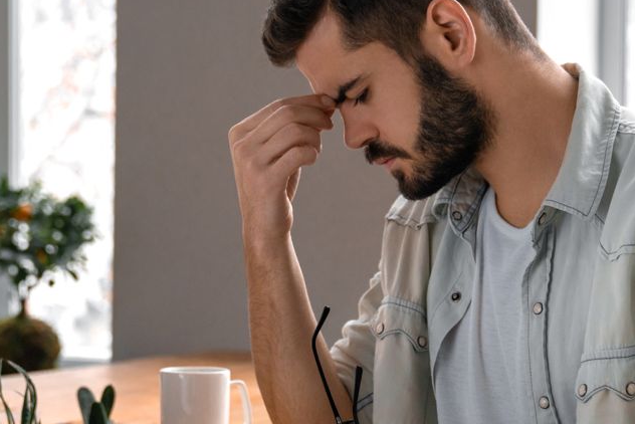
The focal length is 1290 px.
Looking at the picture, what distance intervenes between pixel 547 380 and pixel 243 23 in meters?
1.85

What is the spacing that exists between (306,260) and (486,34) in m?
1.53

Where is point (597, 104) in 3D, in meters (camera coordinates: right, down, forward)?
(0.31, -0.12, 1.46)

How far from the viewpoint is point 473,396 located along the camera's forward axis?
148cm

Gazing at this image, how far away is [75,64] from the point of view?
12.8 feet

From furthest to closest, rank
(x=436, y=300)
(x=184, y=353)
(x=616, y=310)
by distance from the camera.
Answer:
1. (x=184, y=353)
2. (x=436, y=300)
3. (x=616, y=310)

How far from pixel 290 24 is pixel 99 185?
242 centimetres

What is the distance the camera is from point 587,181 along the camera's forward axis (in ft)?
4.60

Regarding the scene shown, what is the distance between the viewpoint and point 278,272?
5.35 feet

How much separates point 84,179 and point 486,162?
2.52 metres

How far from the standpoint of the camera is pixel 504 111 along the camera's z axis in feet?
4.90

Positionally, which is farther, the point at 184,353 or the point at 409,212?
the point at 184,353

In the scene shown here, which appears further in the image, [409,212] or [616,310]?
[409,212]

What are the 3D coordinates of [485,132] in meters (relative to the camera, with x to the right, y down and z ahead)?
(0.19, -0.09, 1.49)

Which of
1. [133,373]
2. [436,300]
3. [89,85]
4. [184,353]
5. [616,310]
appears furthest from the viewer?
[89,85]

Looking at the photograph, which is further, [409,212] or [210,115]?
[210,115]

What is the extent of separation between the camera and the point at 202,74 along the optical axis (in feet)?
10.3

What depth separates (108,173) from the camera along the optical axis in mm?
3839

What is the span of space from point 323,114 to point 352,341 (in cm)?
30

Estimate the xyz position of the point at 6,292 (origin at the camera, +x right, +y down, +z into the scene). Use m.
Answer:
(-0.95, 0.25, 3.90)

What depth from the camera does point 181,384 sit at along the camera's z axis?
5.29 feet

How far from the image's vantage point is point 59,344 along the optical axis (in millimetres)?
3248

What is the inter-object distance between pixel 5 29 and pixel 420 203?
258 cm
